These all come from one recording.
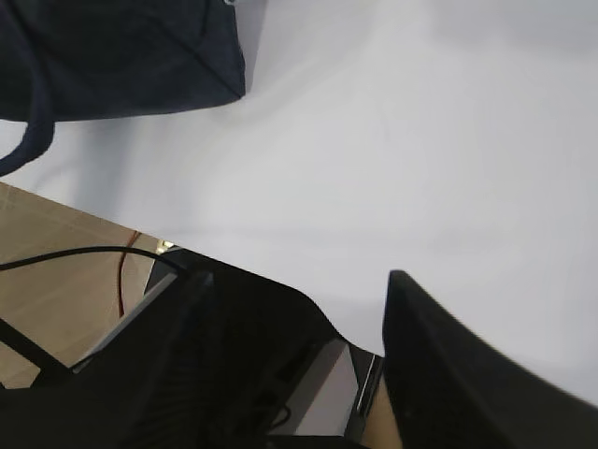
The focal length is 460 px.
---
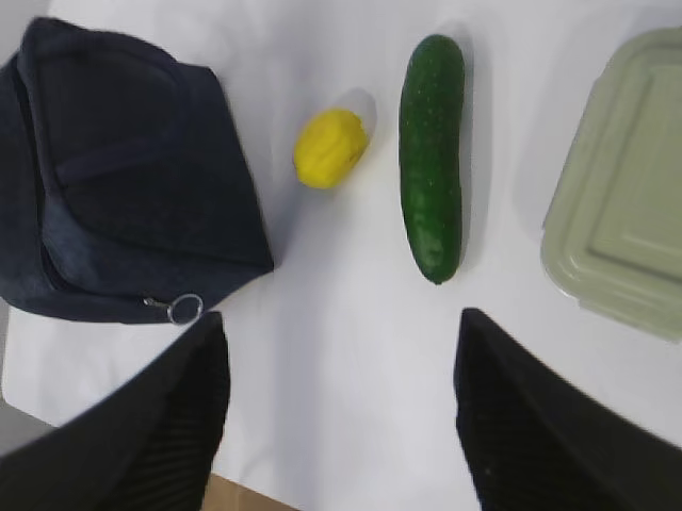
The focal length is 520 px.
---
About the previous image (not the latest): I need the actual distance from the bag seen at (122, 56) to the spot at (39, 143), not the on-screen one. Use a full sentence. Between the bag seen at (122, 56) and the spot at (39, 143), the distance is 7.3 cm.
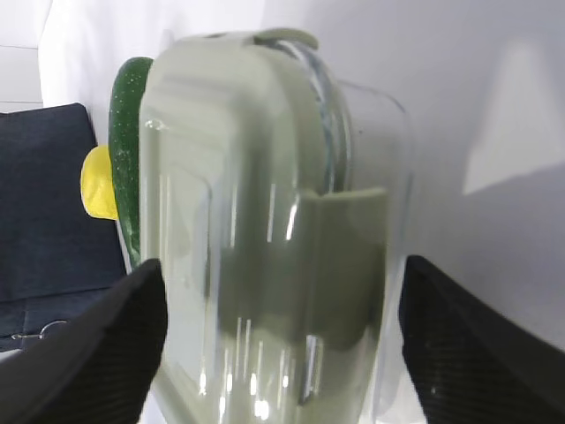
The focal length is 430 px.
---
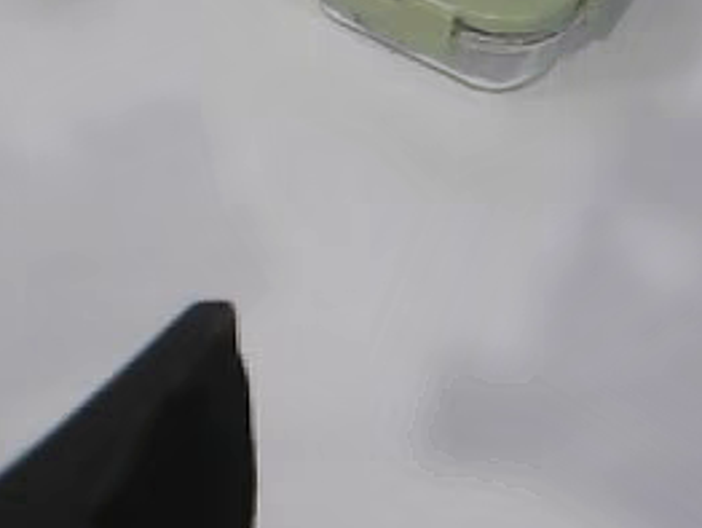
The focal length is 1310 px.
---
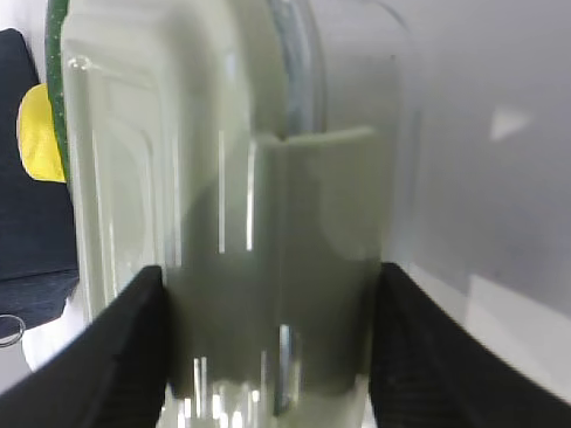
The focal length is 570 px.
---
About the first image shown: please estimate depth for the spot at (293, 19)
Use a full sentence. Seen from the camera, the spot at (293, 19) lies at a depth of 37.0 cm.
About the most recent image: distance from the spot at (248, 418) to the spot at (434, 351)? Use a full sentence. The spot at (434, 351) lies at a distance from the spot at (248, 418) of about 3.4 cm.
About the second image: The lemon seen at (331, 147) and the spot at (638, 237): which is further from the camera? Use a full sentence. Of the lemon seen at (331, 147) and the spot at (638, 237), the one sitting further away is the lemon seen at (331, 147).
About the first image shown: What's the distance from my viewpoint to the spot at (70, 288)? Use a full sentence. The distance from the camera to the spot at (70, 288) is 145.7 cm.
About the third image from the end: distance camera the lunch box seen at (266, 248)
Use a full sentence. Relative to the camera, the lunch box seen at (266, 248) sits at a depth of 9.7 cm.
